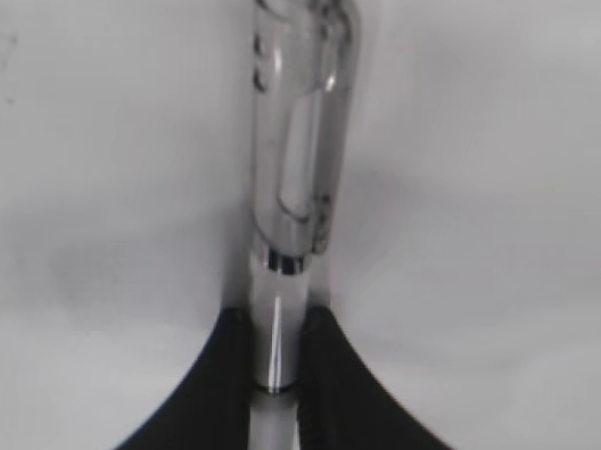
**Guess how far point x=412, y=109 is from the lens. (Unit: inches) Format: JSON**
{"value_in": 3.6}

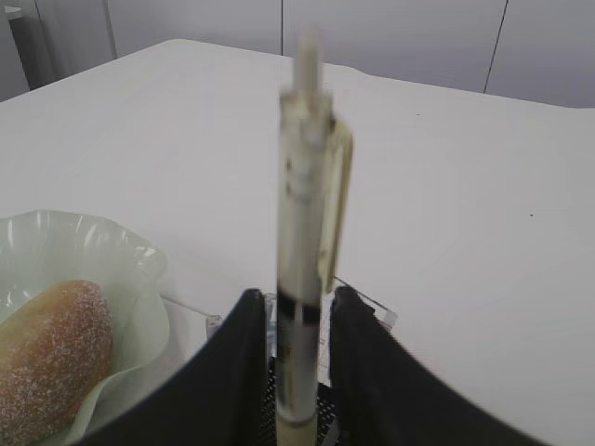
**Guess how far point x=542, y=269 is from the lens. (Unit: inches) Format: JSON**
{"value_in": 15.4}

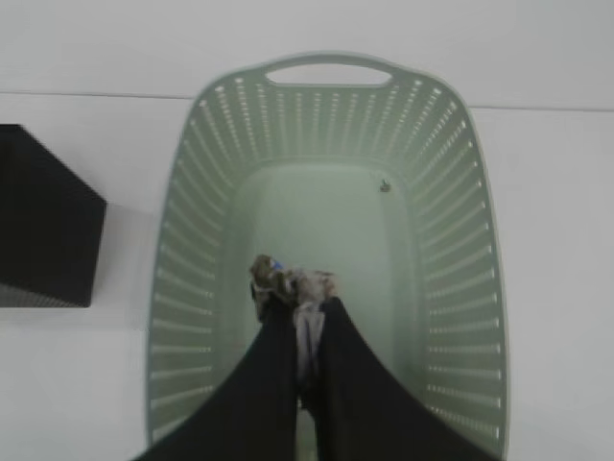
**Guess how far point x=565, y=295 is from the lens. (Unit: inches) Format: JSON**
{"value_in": 11.7}

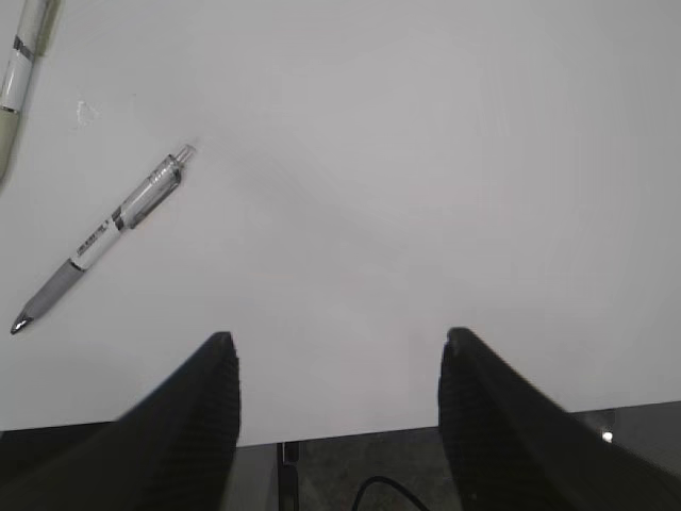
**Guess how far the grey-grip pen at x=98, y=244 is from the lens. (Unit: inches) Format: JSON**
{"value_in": 12.1}

